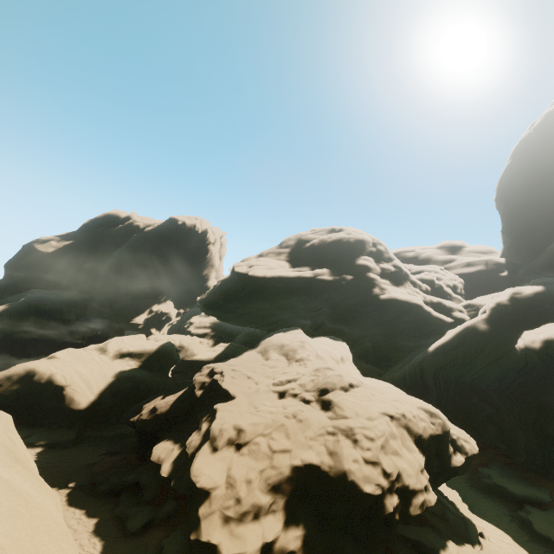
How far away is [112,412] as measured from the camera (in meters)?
25.7

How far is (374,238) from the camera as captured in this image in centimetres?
4356

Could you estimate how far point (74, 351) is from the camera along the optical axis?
30.8 meters

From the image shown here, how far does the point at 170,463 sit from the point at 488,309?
113ft

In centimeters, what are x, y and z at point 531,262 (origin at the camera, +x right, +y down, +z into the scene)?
(4208, -236, 4572)

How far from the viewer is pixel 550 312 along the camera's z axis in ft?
88.1

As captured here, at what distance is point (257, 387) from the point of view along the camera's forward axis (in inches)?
671

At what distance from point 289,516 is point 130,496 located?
9.15m

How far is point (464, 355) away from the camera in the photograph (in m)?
29.7

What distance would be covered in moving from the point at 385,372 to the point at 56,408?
122 ft

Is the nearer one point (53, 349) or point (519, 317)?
point (519, 317)

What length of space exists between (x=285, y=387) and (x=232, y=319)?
20.7 m

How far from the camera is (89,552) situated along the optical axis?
11047 mm

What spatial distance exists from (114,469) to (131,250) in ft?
161

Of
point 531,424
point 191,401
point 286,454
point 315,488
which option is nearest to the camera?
point 315,488

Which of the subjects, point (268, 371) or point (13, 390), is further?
point (13, 390)

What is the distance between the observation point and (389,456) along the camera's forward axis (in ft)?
42.1

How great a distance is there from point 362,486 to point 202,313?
182 feet

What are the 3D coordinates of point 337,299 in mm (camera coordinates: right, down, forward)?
(7635, 2802, 35156)

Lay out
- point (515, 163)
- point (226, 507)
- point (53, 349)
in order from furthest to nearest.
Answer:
point (515, 163) → point (53, 349) → point (226, 507)

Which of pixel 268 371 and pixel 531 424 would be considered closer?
pixel 268 371

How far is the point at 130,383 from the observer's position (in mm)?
27922

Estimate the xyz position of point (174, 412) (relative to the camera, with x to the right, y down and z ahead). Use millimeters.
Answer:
(-6492, 8574, 17531)
